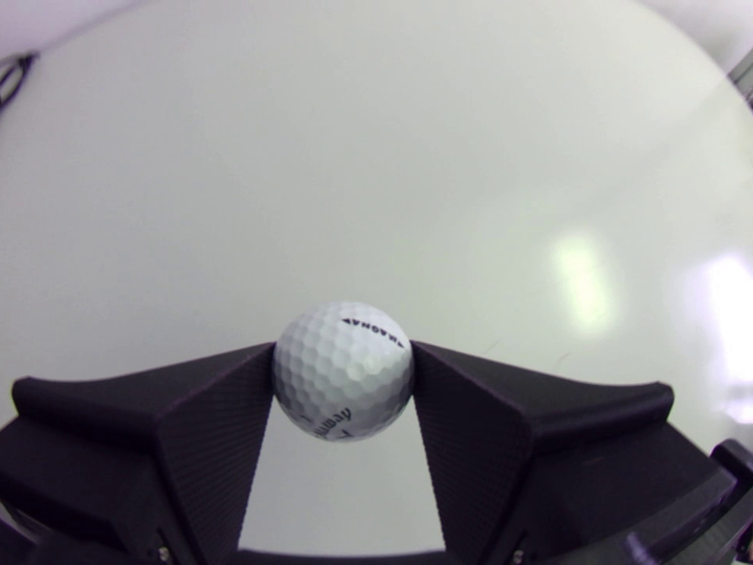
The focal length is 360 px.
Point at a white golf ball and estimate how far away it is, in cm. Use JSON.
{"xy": [343, 370], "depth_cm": 10.7}
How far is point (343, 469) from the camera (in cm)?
20.8
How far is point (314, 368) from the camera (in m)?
0.108
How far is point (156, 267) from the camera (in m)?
0.247
